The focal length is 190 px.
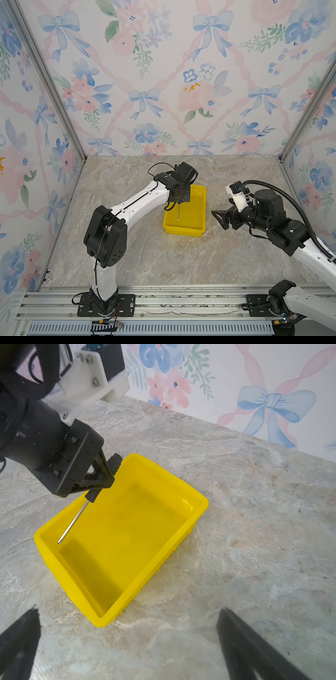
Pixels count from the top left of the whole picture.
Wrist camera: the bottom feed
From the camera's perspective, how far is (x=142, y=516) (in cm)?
37.9

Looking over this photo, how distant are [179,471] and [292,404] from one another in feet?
0.868

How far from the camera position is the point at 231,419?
0.533 m

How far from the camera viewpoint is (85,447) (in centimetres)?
15.5

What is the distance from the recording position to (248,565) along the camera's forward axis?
0.351m

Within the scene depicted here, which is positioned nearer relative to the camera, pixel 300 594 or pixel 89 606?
pixel 89 606

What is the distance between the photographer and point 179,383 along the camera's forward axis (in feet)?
1.747

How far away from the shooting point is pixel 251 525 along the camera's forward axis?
39.1 centimetres

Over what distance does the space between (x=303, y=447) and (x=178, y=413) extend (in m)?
0.313

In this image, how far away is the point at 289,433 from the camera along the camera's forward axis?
1.628ft

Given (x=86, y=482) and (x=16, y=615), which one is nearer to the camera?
(x=86, y=482)

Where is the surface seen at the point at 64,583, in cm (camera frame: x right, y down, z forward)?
(-14.4, 9.4, 23.8)

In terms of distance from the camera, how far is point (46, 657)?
25.2 centimetres

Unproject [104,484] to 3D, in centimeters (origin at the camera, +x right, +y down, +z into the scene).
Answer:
(-8.8, -3.5, 24.6)

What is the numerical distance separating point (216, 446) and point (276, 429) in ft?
0.447

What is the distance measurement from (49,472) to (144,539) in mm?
224

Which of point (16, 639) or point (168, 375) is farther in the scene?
point (168, 375)
